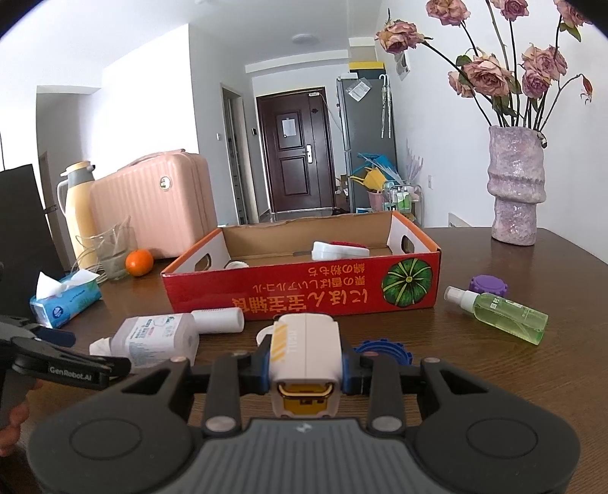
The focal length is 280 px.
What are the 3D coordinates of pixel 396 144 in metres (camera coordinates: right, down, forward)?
(0.957, -1.369, 2.640)

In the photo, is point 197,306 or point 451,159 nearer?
point 197,306

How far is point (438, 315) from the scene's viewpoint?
0.969 feet

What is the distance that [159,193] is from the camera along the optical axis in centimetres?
53.1

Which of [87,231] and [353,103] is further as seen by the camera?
[353,103]

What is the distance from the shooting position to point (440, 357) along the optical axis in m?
0.234

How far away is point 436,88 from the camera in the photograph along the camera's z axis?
1.255 meters

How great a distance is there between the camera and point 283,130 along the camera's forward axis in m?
4.388

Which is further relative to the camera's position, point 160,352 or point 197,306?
point 197,306

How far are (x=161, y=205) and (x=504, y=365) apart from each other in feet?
2.105

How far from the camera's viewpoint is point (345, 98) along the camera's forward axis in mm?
2580

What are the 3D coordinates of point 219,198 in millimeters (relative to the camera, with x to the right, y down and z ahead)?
(-995, -878, 3085)

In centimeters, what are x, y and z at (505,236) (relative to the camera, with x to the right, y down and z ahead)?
(41.5, -8.1, 47.7)

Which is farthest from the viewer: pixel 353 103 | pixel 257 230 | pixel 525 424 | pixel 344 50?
pixel 344 50

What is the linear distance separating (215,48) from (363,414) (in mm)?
4048

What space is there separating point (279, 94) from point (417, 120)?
327.5 cm

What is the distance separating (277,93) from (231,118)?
1152mm

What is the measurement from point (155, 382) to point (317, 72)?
5065mm

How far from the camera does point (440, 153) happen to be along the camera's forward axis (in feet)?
4.690

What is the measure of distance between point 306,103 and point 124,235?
4.562 m

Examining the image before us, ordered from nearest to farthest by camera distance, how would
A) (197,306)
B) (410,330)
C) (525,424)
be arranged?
1. (525,424)
2. (410,330)
3. (197,306)

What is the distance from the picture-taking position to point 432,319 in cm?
29.1

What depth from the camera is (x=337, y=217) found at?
50.0cm
